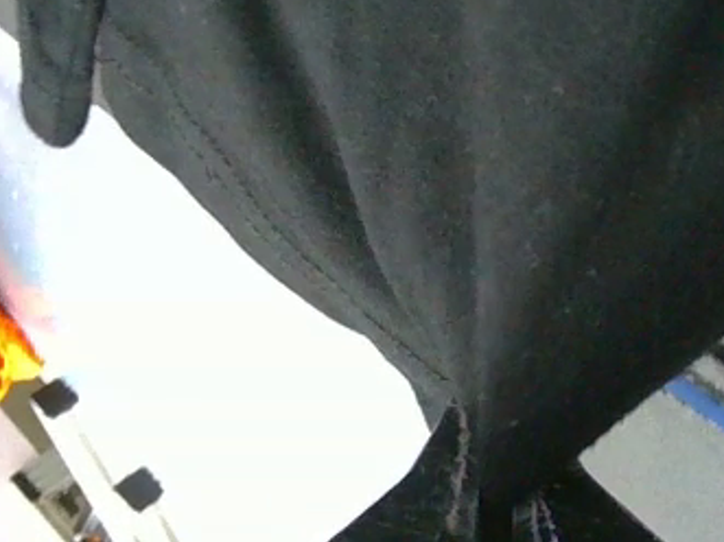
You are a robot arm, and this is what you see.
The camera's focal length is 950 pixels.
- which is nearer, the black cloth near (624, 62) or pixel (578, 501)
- Pixel (578, 501) is closest.
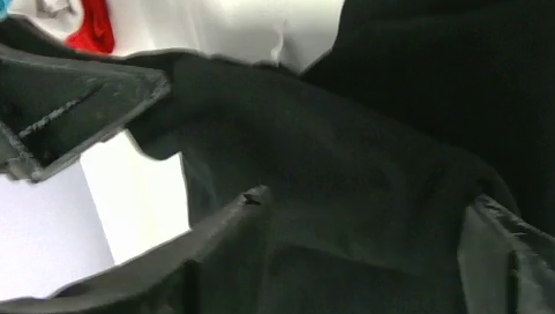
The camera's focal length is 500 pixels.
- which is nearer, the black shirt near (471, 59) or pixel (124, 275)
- Pixel (124, 275) is closest.
